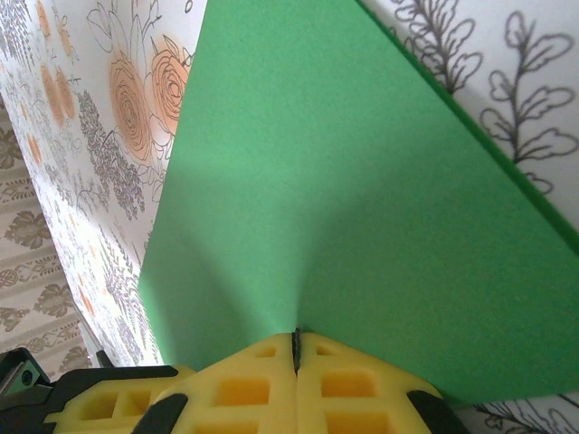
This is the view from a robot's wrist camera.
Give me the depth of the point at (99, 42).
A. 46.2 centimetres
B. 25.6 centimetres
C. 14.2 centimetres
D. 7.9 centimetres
C
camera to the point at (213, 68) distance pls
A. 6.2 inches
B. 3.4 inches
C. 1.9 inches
B
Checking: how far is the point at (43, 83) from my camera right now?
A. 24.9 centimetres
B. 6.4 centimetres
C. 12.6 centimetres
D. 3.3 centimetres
A
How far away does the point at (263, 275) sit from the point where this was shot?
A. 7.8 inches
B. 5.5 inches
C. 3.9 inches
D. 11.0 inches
C
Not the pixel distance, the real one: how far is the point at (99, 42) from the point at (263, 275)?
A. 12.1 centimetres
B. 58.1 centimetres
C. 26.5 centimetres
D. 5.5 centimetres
A
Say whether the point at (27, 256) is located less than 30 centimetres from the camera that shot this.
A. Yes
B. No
B
